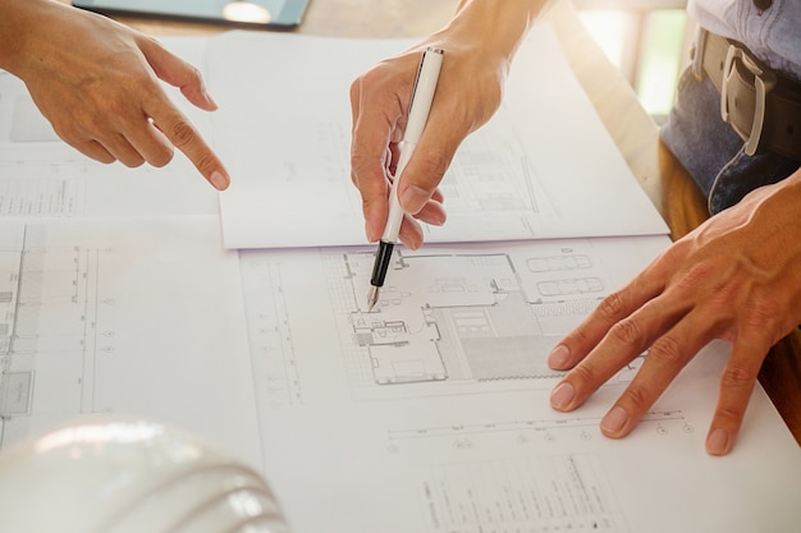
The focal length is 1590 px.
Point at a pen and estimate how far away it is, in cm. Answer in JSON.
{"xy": [406, 154], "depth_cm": 84.3}
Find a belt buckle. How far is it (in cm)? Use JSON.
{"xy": [759, 88], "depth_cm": 87.9}
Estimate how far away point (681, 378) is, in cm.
82.7
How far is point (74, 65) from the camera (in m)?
0.85
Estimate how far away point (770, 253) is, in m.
0.83
